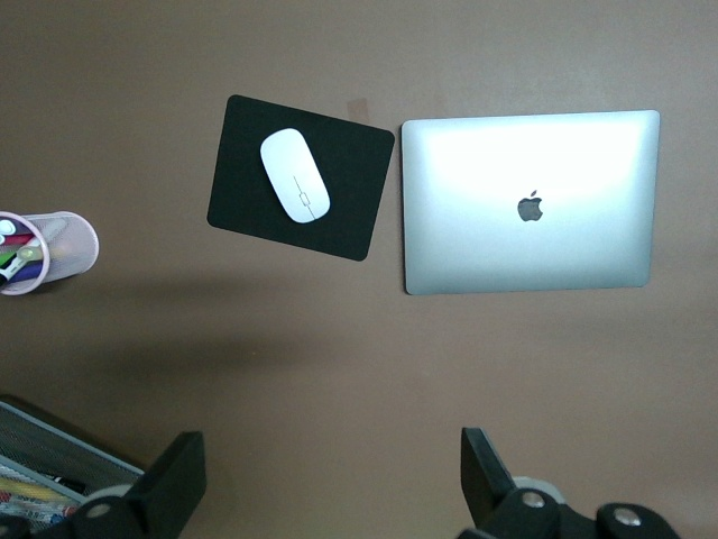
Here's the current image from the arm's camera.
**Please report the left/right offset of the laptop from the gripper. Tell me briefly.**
20.3 cm to the right, roughly.

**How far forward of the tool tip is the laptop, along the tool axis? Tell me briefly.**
Roughly 37.2 cm.

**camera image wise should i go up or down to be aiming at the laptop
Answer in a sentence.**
Shift up.

